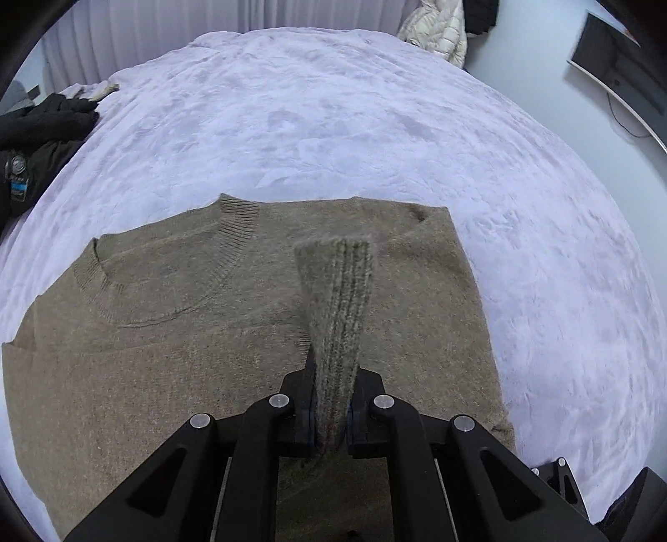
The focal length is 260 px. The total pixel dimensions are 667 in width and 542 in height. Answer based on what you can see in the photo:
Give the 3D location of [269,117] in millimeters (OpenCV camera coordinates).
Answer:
(-78, -199, 254)

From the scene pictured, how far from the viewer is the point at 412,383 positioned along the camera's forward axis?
0.127m

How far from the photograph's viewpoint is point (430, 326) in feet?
0.474

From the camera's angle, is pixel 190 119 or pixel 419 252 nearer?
pixel 419 252

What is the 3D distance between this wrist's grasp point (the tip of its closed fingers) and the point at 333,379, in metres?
0.045

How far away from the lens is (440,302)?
0.152 metres

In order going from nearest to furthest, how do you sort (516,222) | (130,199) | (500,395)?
(500,395) < (130,199) < (516,222)

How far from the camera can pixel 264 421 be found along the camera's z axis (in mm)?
67

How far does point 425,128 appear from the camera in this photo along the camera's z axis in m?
0.254

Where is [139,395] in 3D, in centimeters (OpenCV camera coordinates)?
(-12.1, 6.9, 11.3)

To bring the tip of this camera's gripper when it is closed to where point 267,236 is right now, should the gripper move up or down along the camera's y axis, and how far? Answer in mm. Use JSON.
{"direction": "up", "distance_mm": 68}

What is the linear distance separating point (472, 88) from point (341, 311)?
67.6cm

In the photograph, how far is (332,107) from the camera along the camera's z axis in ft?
0.874

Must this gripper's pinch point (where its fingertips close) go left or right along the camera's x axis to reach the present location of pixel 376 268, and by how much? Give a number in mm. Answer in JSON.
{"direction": "right", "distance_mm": 27}

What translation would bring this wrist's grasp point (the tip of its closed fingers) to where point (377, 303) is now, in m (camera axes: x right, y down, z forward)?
(0.025, -0.023, 0.020)

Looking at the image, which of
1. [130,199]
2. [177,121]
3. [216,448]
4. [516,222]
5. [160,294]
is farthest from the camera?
[177,121]

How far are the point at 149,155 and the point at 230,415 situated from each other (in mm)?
286

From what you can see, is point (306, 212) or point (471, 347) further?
point (306, 212)

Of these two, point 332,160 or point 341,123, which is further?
point 341,123

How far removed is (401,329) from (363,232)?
0.240 feet

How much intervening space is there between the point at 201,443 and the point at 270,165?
22.2 cm

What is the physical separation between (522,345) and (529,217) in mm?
152

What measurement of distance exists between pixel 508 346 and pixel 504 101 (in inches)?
26.25

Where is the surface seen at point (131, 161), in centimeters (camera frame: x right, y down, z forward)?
(-23.9, -14.3, 20.5)

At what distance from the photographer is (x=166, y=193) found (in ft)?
0.617

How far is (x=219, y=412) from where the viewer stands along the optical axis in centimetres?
11.5

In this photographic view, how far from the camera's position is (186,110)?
10.29 inches
